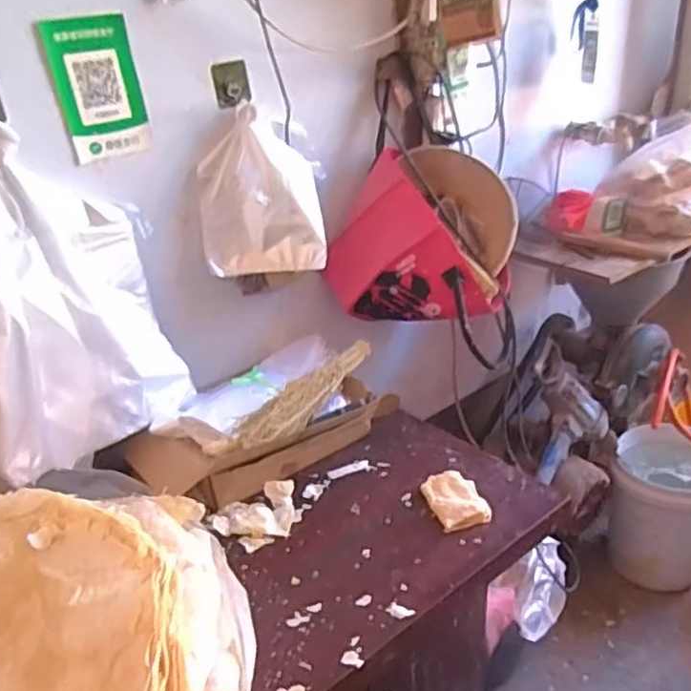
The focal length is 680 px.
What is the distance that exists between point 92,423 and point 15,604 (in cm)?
28.6

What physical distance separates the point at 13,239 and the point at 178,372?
316mm

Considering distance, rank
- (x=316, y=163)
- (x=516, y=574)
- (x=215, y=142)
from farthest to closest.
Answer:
(x=516, y=574) > (x=316, y=163) > (x=215, y=142)

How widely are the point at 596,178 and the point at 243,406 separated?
3.903ft

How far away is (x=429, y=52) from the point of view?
1.336m

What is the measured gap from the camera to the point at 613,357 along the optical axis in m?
1.661

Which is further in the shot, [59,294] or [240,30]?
[240,30]

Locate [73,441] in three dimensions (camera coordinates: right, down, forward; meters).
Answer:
(-0.397, 0.144, 1.017)

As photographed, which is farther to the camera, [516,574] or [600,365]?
[600,365]

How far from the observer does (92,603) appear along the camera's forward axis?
29.66 inches

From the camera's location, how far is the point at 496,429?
175.0 centimetres

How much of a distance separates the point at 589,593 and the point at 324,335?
110.3 centimetres

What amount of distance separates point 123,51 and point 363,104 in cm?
44.3

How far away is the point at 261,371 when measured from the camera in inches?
48.39

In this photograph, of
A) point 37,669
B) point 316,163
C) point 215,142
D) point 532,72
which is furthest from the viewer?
point 532,72

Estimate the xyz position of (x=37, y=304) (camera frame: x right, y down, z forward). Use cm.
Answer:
(-40.4, -4.9, 93.9)

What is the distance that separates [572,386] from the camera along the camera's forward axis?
1574 millimetres

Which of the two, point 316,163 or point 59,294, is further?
point 316,163

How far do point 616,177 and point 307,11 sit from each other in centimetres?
81.3

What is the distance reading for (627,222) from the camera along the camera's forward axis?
161.0 centimetres

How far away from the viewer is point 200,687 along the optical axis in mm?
726

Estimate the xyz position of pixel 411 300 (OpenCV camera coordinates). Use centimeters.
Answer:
(12.7, -8.2, 130.6)

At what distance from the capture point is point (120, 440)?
107.5 cm
